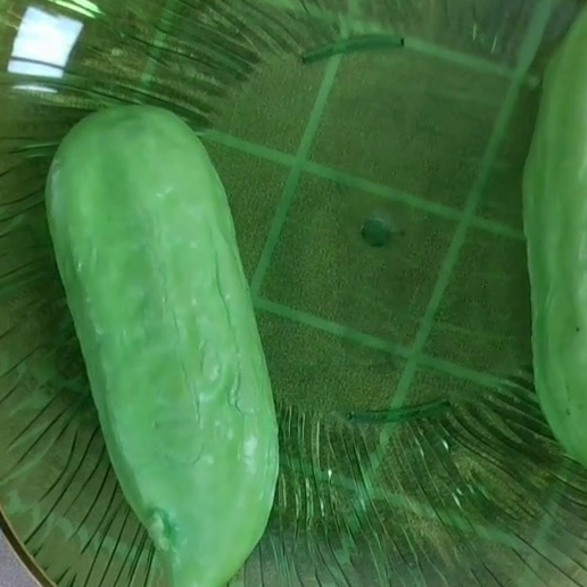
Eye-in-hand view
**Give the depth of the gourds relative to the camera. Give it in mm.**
248mm

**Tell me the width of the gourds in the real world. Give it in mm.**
44mm

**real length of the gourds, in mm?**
119mm

